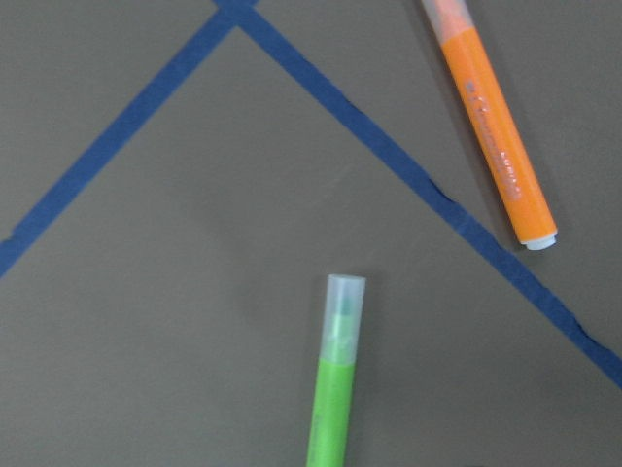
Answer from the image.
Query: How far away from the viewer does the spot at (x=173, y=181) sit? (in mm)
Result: 192 mm.
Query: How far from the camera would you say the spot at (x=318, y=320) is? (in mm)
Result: 198 mm.
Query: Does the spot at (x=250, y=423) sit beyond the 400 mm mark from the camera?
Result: No.
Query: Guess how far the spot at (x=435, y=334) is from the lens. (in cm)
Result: 20 cm.
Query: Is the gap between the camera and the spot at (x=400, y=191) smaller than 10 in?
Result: Yes.
